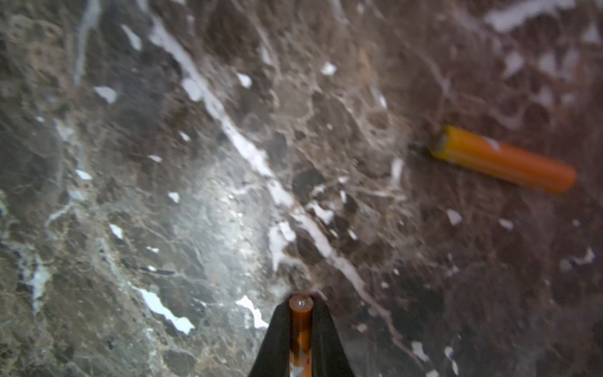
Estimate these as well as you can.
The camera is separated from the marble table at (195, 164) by 8.7 cm.
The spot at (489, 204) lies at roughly 8.1 cm from the camera.
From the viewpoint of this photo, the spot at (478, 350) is 9.4 cm away.
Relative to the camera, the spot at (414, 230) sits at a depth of 8.6 cm.
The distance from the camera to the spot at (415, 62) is 7.4 cm.
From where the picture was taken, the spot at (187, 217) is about 9.2 cm away.
